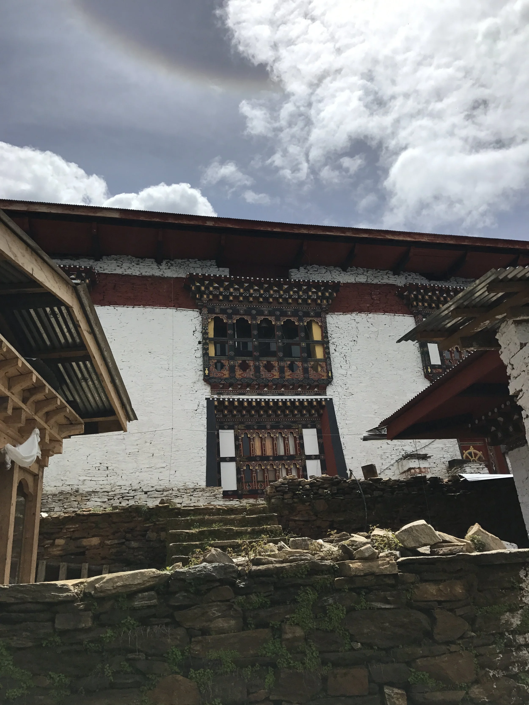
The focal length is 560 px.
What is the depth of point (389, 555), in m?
5.516
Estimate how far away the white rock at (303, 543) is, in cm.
615.6
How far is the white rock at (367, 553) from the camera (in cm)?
539.8
